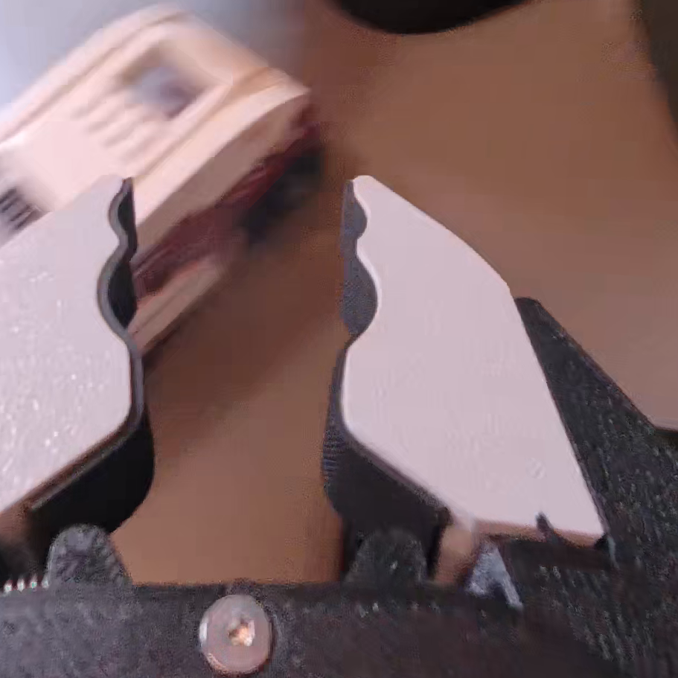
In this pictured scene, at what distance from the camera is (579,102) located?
27.4 cm

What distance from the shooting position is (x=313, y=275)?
244 millimetres

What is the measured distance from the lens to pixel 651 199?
0.261 m

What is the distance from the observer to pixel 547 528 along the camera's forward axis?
0.234ft

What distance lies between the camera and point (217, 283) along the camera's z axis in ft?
0.791

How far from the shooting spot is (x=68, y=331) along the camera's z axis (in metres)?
0.081

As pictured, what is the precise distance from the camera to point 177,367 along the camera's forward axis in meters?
0.231

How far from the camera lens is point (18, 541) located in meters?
0.064

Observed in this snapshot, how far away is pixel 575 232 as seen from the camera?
0.837 ft
